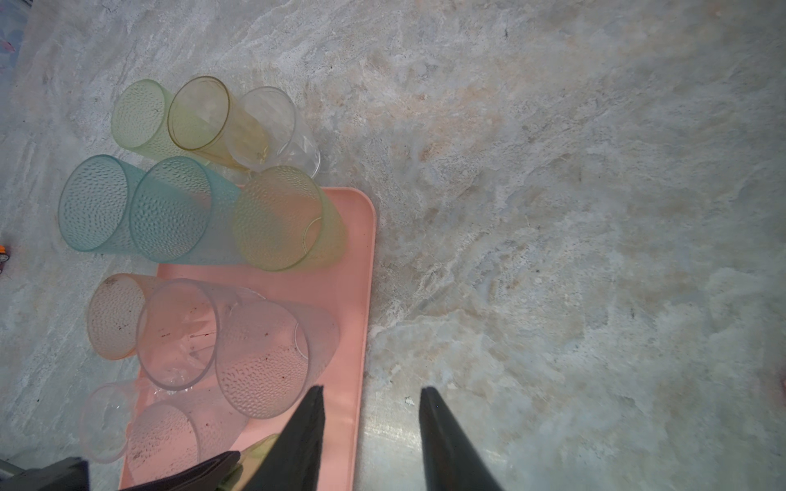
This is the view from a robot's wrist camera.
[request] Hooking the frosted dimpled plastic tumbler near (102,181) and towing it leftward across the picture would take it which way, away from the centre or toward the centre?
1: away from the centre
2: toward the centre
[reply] 1
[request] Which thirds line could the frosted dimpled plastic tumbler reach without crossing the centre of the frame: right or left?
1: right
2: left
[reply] 2
